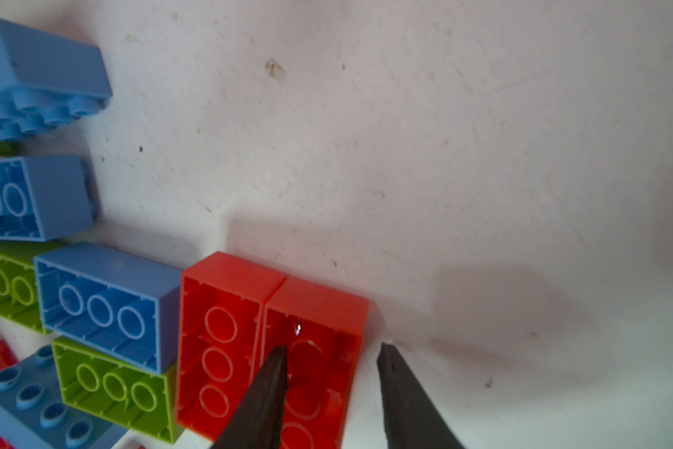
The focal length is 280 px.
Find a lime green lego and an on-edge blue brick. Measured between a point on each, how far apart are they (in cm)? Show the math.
Lime green lego: pixel (105, 386), depth ~ 12.1 cm
On-edge blue brick: pixel (20, 198), depth ~ 11.7 cm
Offset in the image plane ~ 8.4 cm
Depth offset = 12.1 - 11.7 = 0.4 cm
Straight-line distance = sqrt(offset in the image plane**2 + depth offset**2) = sqrt(8.4**2 + 0.4**2) = 8.4 cm
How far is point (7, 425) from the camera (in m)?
0.132
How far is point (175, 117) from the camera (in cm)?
11.0
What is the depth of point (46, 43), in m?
0.098
